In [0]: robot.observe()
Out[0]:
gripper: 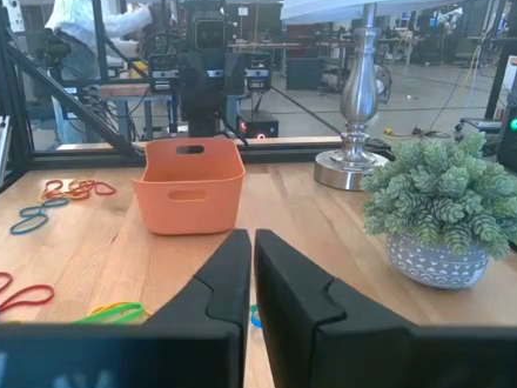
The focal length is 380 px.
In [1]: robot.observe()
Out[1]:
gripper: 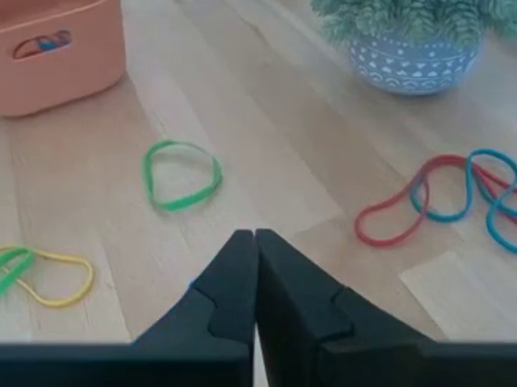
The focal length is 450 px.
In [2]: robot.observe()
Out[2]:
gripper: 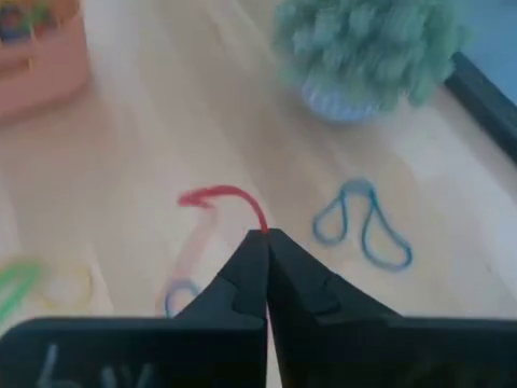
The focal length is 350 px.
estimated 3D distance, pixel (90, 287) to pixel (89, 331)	24.0 cm.
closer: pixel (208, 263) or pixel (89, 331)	Pixel (89, 331).
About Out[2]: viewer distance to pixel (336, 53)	25.4 cm.
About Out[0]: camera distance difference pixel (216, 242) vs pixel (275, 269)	39.6 cm.
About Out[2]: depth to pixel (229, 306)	6.1 cm.
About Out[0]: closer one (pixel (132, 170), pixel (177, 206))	Pixel (177, 206).
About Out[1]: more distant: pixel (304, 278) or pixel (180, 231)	Pixel (180, 231).
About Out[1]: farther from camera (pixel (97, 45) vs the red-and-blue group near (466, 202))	Pixel (97, 45).
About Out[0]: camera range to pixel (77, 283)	38.6 cm.
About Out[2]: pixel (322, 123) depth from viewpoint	34.6 cm.
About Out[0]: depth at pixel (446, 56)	470.5 cm.
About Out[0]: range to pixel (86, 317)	33.6 cm.
